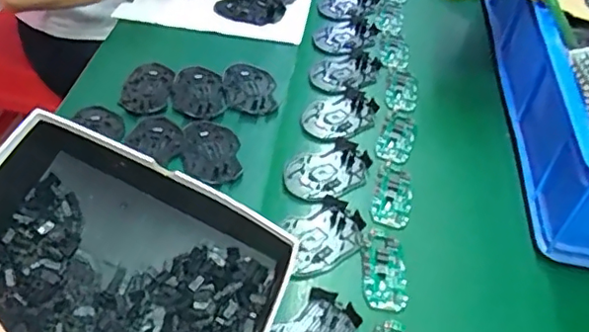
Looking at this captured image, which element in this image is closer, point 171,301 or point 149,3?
point 171,301

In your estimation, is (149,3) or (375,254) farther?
(149,3)

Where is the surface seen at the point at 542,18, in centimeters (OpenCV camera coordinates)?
(30.7, -18.6, 75.6)

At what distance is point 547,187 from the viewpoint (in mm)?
709

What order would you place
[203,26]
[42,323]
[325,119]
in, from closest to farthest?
[42,323] → [325,119] → [203,26]

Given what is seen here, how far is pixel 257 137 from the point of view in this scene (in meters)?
0.759

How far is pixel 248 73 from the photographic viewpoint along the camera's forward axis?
32.92 inches

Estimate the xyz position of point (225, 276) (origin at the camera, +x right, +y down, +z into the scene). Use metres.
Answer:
(-0.061, 0.095, 0.510)

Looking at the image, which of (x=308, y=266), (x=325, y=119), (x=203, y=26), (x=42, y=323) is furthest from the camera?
(x=203, y=26)

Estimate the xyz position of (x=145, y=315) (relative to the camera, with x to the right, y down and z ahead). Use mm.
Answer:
(-127, 127, 493)

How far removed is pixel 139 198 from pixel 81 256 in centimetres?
7.3

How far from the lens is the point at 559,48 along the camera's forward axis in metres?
0.686

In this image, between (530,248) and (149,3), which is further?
(149,3)

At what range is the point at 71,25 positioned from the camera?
3.357 feet

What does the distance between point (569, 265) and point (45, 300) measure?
0.536 m

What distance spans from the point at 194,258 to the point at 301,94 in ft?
1.183

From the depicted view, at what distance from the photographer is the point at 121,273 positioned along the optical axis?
508mm

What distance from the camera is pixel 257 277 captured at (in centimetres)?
52.7

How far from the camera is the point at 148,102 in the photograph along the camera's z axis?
2.559ft

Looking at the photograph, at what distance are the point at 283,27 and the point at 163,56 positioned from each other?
0.203 meters

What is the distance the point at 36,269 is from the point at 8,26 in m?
0.769

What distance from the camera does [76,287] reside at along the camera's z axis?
1.625 ft

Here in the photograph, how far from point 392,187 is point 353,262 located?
0.125 metres
